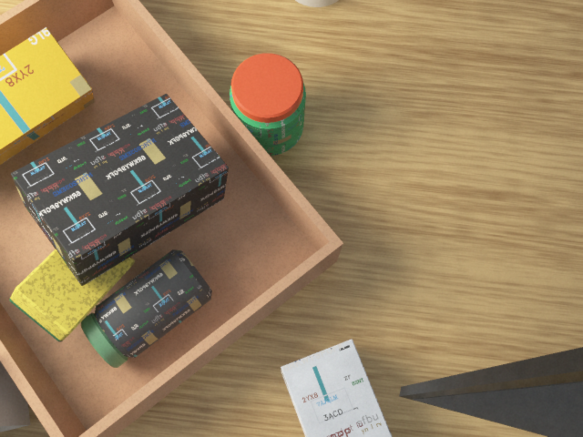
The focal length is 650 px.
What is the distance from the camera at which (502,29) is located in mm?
747

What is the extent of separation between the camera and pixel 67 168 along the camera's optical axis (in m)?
0.558

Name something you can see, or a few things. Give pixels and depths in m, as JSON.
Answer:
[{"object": "sponge", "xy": [62, 295], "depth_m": 0.569}]

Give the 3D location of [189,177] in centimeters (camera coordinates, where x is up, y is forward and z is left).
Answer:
(3.7, 57.4, 9.1)

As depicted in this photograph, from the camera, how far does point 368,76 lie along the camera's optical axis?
727mm

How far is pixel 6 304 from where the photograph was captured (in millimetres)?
645

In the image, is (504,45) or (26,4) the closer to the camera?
(26,4)

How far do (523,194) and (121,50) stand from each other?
1.540 ft

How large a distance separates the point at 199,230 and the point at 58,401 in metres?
0.210

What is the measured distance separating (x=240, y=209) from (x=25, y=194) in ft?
0.710

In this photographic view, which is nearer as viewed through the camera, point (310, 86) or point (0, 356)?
point (0, 356)

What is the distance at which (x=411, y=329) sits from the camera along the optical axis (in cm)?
64.7

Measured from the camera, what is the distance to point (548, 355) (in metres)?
0.238

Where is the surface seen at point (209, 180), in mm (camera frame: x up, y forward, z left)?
(34, 580, 73)

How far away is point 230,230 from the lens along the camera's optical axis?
2.199 ft

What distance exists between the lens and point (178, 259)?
602 millimetres

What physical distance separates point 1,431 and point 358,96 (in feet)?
1.618

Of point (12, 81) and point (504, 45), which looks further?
point (504, 45)
